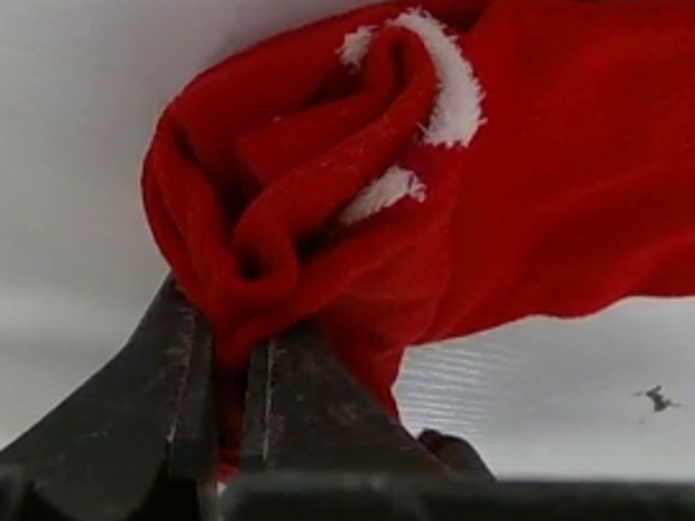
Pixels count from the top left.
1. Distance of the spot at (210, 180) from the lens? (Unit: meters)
0.134 m
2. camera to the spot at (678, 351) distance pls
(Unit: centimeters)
21.9 cm
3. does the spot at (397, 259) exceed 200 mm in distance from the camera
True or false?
false
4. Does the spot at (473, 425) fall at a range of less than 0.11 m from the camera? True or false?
false
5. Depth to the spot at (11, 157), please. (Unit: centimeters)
15.4 cm
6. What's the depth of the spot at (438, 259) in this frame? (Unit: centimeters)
15.2 cm
